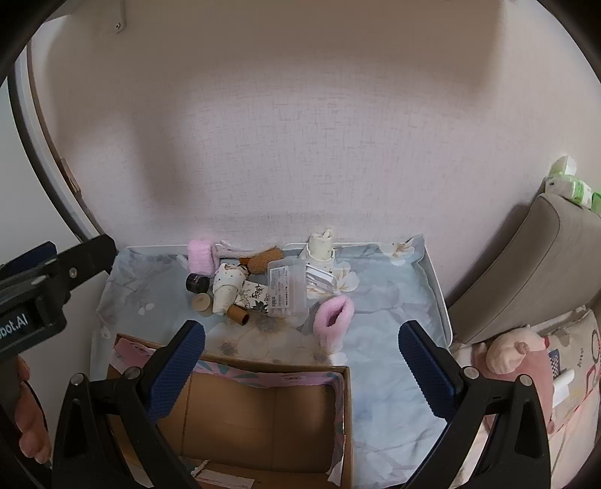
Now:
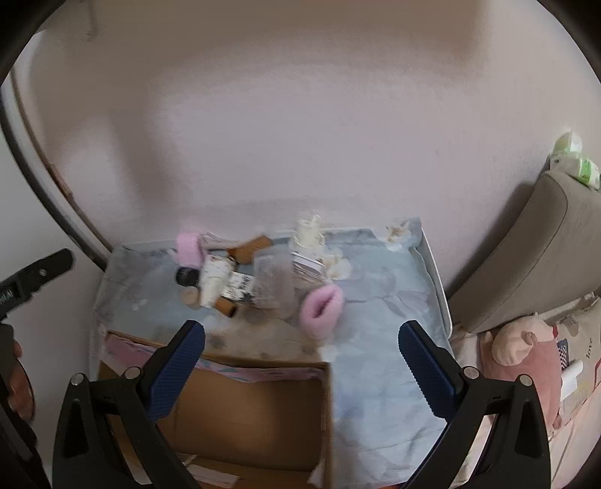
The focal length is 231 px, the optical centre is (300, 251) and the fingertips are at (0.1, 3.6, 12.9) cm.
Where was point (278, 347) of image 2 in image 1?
[289, 354]
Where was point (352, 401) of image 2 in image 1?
[360, 406]
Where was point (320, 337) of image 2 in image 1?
[332, 345]
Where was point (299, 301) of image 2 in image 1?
[310, 311]
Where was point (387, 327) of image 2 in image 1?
[392, 337]
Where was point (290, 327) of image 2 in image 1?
[301, 336]
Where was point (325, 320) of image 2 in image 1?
[336, 329]
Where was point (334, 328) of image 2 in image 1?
[344, 337]
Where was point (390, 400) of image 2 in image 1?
[395, 404]
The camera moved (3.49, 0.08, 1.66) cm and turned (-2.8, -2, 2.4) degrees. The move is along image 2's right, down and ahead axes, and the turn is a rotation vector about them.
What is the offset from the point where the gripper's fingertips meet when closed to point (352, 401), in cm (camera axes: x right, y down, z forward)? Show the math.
Match in image 1: (360, 406)
Lens distortion: too large to triangulate
Estimated depth ≈ 25.1 cm
Right of the camera ≈ 6.8 cm
Down from the camera ≈ 19.8 cm
From the fingertips = (right, down, depth) − fingertips = (6.8, 19.8, 25.1) − (0.1, 3.6, 12.9) = (6.7, 16.2, 12.2) cm
Between the fingers? no
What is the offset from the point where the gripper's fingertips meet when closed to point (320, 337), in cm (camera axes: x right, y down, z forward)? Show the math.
Match in image 1: (332, 345)
Lens distortion: too large to triangulate
Estimated depth ≈ 30.9 cm
Right of the camera ≈ 2.9 cm
Down from the camera ≈ 12.3 cm
From the fingertips = (right, down, depth) − fingertips = (2.9, 12.3, 30.9) − (0.1, 3.6, 12.9) = (2.8, 8.7, 18.0) cm
Between the fingers? no
